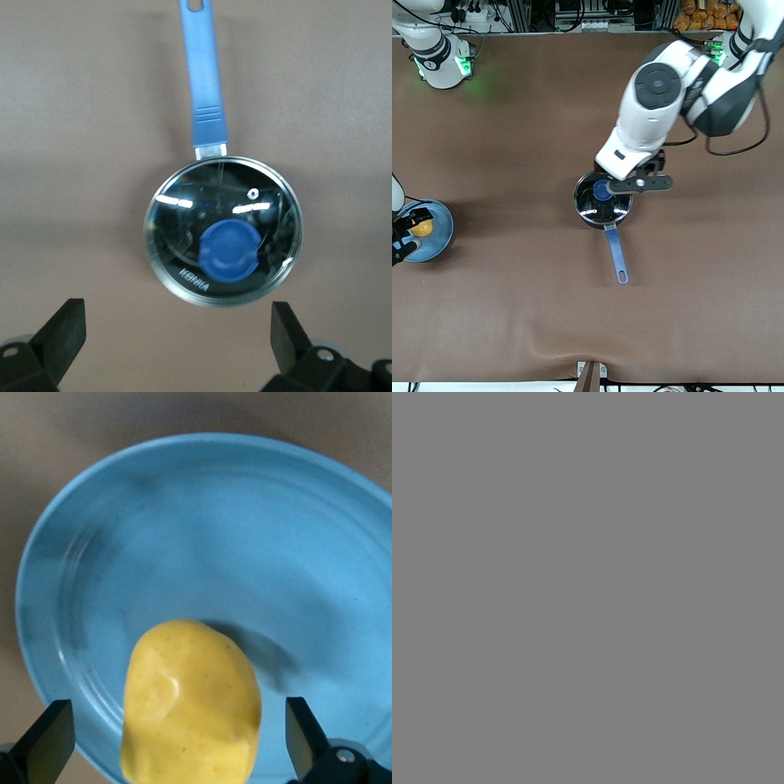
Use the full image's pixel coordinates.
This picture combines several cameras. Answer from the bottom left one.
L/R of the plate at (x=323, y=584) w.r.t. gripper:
right
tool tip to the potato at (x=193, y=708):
1.2 in
